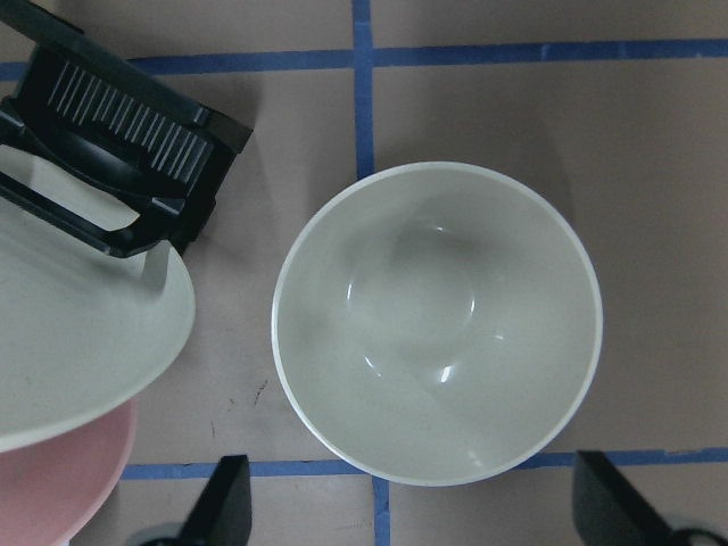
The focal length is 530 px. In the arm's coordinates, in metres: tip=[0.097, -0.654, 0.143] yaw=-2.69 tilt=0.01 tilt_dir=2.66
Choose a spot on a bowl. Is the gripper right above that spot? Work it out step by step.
Bowl: pixel (436, 324)
Spot straight below the gripper: (387, 340)
Gap right in the image ≈ 0.029 m
Gap up in the image ≈ 0.008 m
Image right, in the arm's axes = (cos(yaw), sin(yaw)) = (cos(-2.69), sin(-2.69)) = (-0.900, -0.436)
Image up, in the arm's axes = (-sin(yaw), cos(yaw)) = (0.436, -0.900)
Move = gap right · image right + gap up · image up = 0.029 · (-0.900, -0.436) + 0.008 · (0.436, -0.900) = (-0.023, -0.020) m
Target = tip + move = (0.097, -0.654) + (-0.023, -0.020) = (0.074, -0.674) m
Length of the move = √((-0.023)² + (-0.020)²) = 0.030 m
Lined up (within 0.02 m)? 0.030 ≥ 0.02, so no
